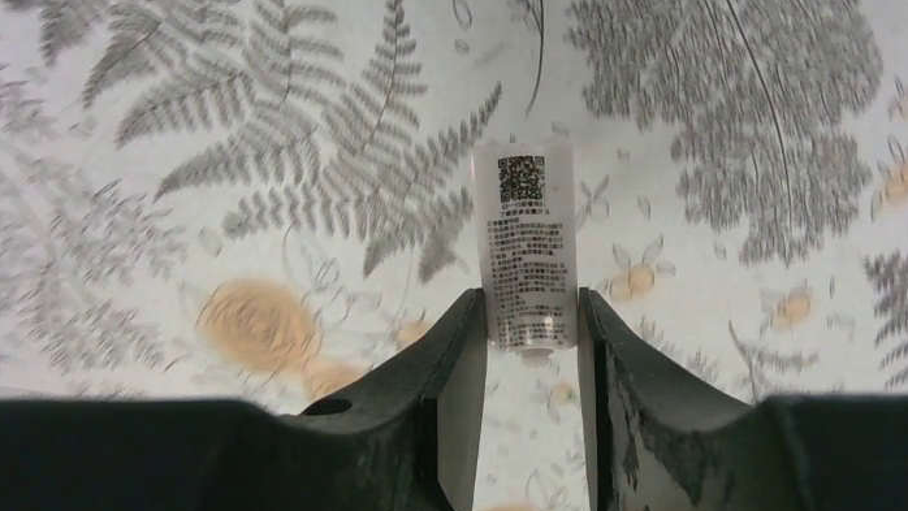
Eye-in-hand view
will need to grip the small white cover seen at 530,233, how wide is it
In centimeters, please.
2.3
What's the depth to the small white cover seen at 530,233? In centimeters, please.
13.6
